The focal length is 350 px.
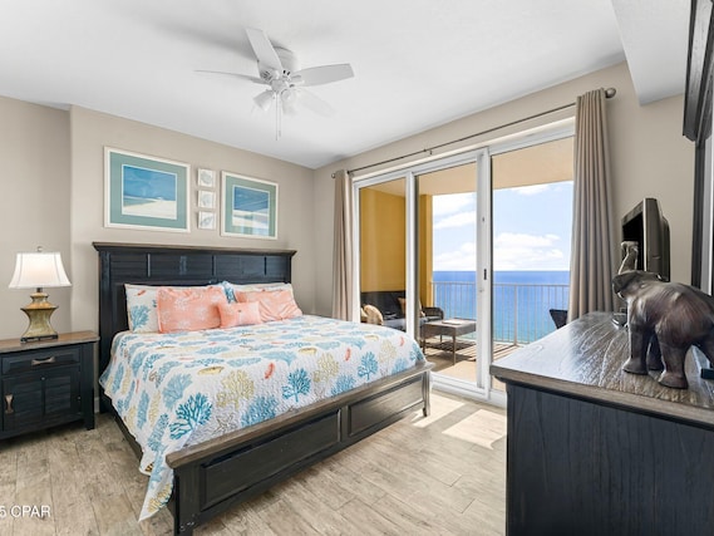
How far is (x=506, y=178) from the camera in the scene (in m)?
3.31

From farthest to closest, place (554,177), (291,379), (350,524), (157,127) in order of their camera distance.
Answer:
(157,127) → (554,177) → (291,379) → (350,524)

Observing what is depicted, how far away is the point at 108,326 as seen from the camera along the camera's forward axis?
321cm

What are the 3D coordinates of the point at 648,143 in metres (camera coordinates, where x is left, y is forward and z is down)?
(-1.99, 2.36, -0.85)

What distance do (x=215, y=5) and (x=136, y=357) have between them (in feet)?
7.30

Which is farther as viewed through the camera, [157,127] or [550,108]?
[157,127]

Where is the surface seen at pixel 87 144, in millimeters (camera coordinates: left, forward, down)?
(2435, 3179, -1110)

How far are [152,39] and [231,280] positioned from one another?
239 cm

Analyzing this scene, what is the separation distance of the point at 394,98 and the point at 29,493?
12.0ft

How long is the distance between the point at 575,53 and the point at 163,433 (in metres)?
3.38

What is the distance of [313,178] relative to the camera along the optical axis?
511 centimetres

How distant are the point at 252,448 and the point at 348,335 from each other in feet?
3.55

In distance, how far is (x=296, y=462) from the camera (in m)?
2.08

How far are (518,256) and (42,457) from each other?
4.03 m

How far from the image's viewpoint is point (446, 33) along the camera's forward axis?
7.09ft

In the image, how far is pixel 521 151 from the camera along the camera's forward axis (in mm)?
3133

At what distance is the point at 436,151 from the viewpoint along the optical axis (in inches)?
141

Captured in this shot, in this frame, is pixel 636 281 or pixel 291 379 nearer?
pixel 636 281

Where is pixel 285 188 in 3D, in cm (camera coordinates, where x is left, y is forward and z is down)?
(96, 472, -107)

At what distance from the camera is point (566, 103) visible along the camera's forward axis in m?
2.70

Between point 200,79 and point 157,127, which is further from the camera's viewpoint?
point 157,127

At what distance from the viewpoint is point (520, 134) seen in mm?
3013

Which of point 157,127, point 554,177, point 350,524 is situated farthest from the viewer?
point 157,127
